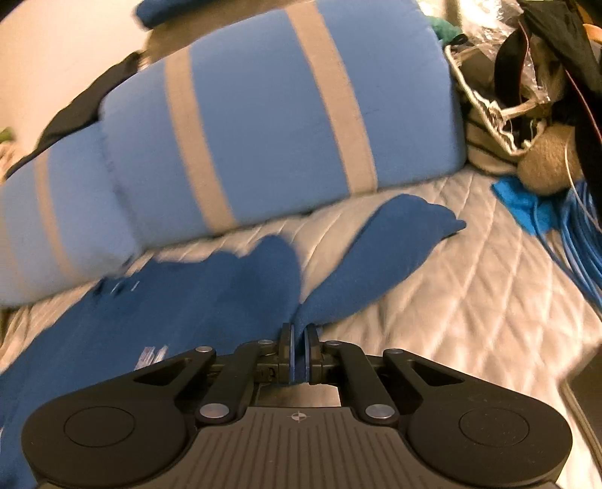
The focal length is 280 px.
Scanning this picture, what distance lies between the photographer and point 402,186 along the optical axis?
15.86 inches

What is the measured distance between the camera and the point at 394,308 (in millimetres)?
250

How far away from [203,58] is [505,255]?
0.49m

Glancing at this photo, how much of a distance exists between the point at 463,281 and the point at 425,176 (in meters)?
0.21

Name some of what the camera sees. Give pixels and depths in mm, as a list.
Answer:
- grey quilted cover (470, 301): 228 mm

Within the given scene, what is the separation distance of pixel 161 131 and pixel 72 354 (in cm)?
37.7

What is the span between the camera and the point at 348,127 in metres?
0.36

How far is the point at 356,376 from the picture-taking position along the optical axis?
74mm

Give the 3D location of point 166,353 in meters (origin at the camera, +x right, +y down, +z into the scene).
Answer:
(-0.146, 0.099, 0.275)

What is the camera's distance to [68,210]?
1.355 ft

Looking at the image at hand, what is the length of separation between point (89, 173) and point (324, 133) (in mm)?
442

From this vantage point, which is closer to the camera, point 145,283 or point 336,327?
point 336,327

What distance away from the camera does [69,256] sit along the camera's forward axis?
443mm

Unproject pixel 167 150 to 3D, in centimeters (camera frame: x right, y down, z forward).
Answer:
(-20.6, -17.7, 38.3)

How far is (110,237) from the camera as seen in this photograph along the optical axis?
0.45 metres

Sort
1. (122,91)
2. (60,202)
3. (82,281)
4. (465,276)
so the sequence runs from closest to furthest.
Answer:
(465,276)
(122,91)
(60,202)
(82,281)

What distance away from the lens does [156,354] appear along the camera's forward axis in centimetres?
27.9

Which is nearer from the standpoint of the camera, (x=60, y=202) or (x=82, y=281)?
(x=60, y=202)
